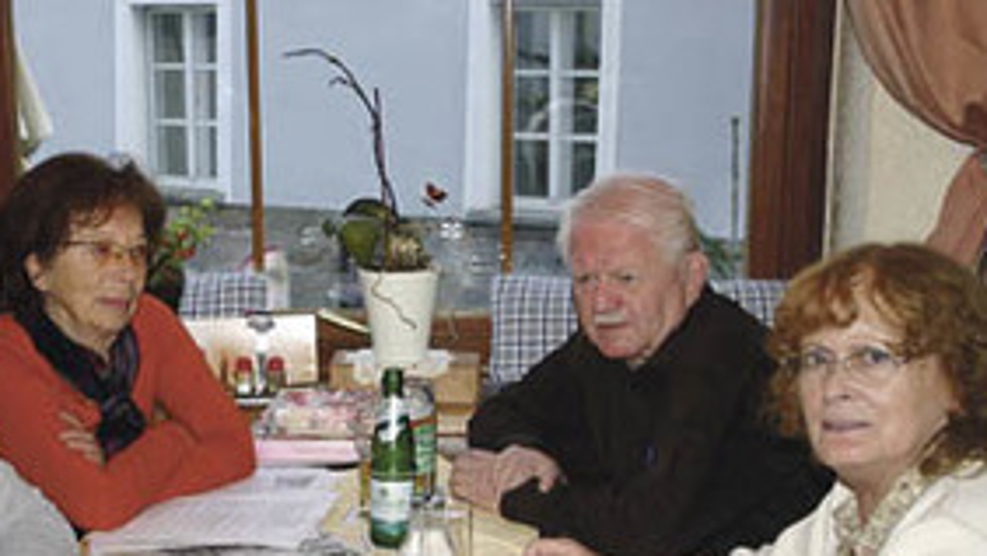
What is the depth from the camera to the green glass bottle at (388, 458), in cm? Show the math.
Opposite edges: (395, 366), (390, 551)
True size parallel to the image plane ≈ 26.2 cm
Apparent size = √((395 − 390)² + (551 − 366)²) = 185 px
Focal length ≈ 1470 px
Distance = focal length × true size / apparent size = 1470 × 26.2 / 185 = 208.2 cm
